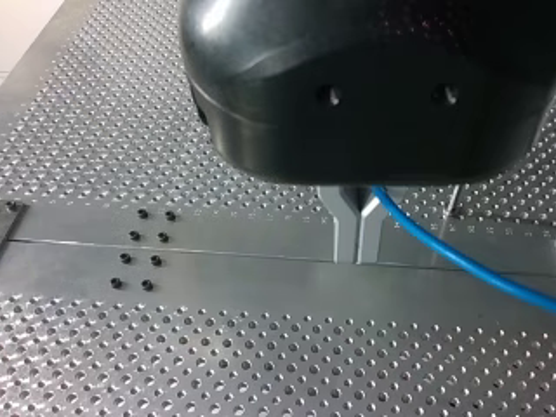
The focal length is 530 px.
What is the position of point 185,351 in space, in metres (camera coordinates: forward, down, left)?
(0.476, 0.128, 0.083)

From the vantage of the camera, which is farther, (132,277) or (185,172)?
(185,172)

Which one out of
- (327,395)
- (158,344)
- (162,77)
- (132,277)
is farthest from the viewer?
(162,77)

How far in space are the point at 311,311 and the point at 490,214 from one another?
0.235 m

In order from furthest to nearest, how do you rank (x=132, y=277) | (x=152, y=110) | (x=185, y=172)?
(x=152, y=110)
(x=185, y=172)
(x=132, y=277)

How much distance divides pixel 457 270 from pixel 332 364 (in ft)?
0.548

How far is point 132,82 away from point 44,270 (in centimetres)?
31.5

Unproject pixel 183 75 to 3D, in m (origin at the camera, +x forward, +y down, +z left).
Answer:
(0.761, -0.186, 0.132)

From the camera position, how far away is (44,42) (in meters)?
0.822

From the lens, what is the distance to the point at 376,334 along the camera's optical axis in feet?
1.571

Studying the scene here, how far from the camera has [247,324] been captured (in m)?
0.492

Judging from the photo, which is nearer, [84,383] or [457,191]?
[84,383]

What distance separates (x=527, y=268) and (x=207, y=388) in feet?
1.097

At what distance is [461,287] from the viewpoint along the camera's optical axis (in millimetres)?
510

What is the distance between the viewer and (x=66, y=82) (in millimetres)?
755

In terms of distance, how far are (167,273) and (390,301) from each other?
0.727 feet

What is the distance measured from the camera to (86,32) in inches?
33.12

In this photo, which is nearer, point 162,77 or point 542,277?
point 542,277

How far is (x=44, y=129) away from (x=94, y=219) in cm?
17.9

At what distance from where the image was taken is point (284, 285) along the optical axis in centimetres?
51.9

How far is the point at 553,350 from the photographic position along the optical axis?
46.1 centimetres

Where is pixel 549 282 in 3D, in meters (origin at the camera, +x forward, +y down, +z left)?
(0.509, 0.074, -0.272)

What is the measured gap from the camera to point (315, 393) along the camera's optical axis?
44.9cm
